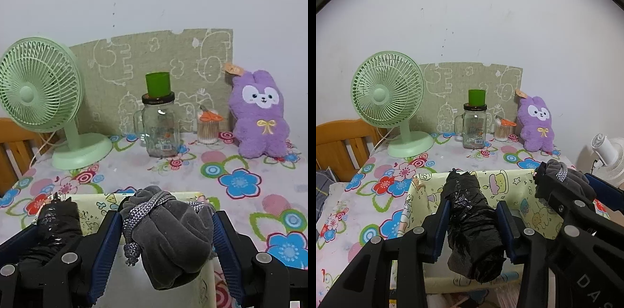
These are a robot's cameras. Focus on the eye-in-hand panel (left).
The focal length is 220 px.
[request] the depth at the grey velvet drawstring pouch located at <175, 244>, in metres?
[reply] Around 0.099 metres.
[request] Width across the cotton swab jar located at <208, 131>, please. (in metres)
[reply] 0.056 metres wide.
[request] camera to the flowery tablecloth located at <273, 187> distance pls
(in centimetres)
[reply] The camera is 36.9 centimetres from the flowery tablecloth located at <273, 187>.
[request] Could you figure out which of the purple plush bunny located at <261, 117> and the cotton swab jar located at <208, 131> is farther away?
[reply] The more distant is the cotton swab jar.
